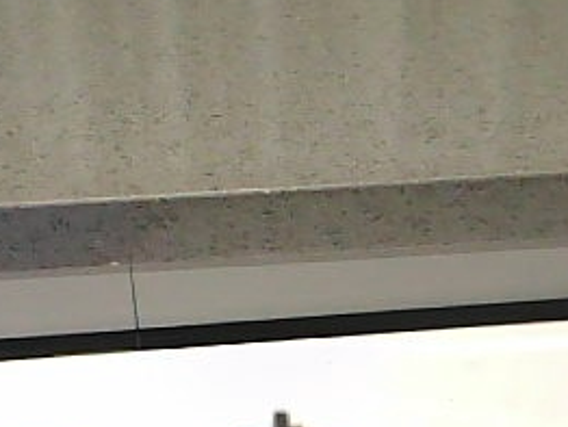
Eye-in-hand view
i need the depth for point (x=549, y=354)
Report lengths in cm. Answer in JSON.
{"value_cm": 54.7}

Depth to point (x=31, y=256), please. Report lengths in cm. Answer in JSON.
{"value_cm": 53.9}

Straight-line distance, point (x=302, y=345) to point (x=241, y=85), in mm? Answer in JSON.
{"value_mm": 176}

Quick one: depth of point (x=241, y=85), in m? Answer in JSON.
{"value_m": 0.652}

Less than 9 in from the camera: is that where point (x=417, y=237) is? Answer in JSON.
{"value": false}

